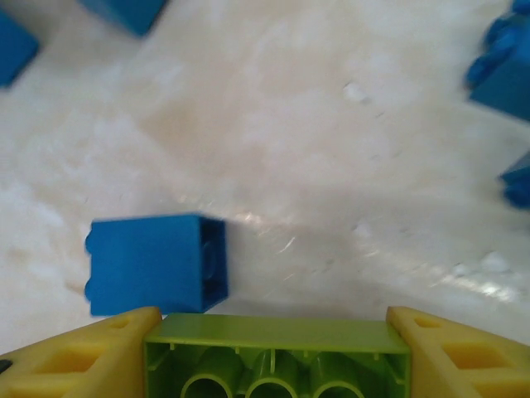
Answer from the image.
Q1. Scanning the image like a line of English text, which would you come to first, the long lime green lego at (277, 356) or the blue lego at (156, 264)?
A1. the blue lego

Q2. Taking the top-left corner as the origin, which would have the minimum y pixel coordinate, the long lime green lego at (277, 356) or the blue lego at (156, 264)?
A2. the blue lego

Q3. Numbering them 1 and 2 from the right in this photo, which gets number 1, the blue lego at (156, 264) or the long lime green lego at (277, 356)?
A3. the long lime green lego

